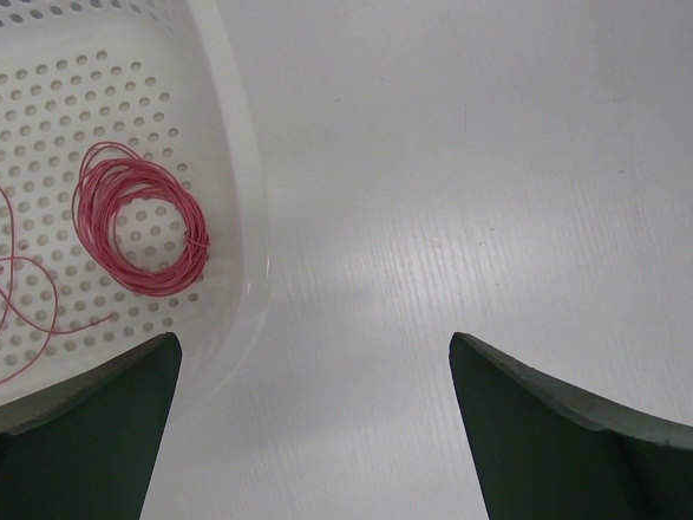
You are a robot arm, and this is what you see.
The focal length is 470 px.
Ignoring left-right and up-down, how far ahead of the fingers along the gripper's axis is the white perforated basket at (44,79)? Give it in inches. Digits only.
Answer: 7.2
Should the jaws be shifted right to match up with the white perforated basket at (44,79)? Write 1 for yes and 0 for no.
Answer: 0
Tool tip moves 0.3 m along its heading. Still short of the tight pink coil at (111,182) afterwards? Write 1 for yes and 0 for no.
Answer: 0
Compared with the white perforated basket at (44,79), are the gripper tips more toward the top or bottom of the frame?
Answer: bottom
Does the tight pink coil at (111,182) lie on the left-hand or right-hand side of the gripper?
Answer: left
